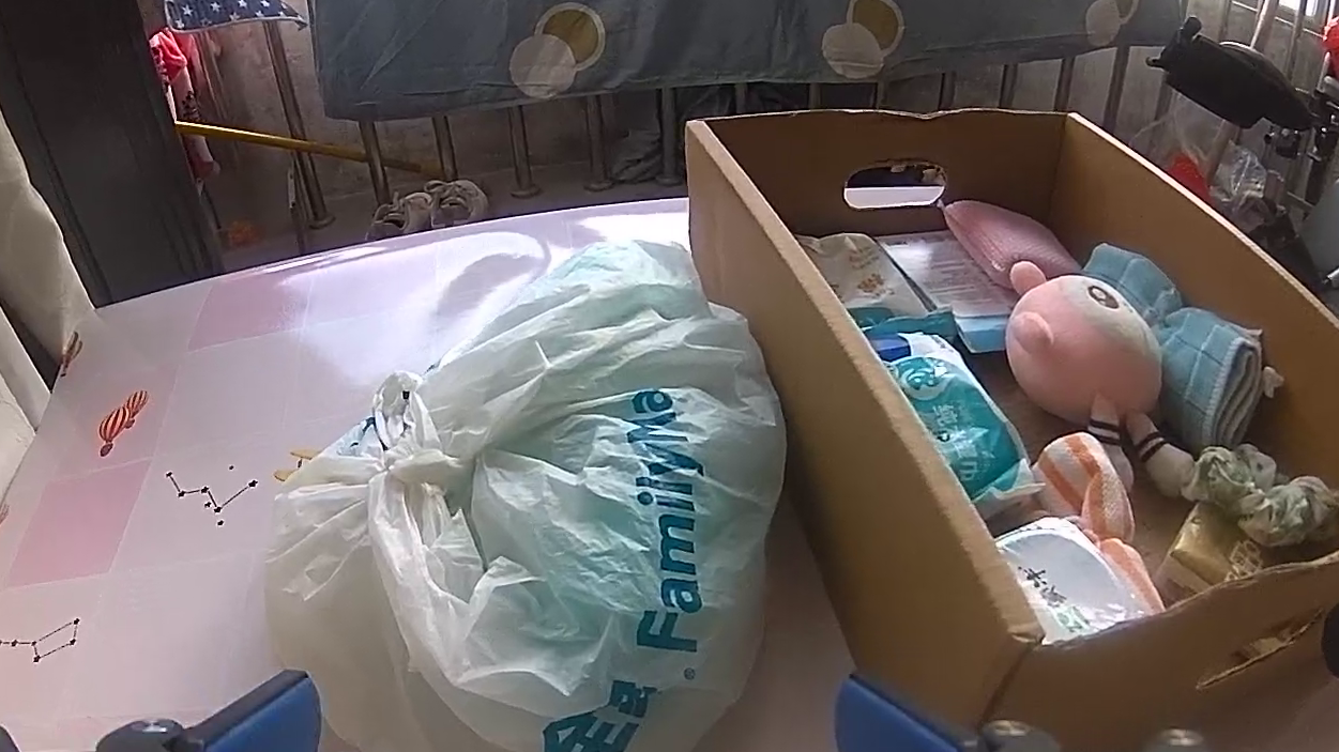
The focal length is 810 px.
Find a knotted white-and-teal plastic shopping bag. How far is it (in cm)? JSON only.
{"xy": [561, 533], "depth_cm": 28.8}
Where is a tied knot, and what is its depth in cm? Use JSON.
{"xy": [406, 463], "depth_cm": 31.0}
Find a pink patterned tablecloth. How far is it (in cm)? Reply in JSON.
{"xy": [143, 511], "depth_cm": 44.3}
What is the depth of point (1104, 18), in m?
1.206
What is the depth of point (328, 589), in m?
0.305
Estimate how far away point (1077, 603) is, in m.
0.260
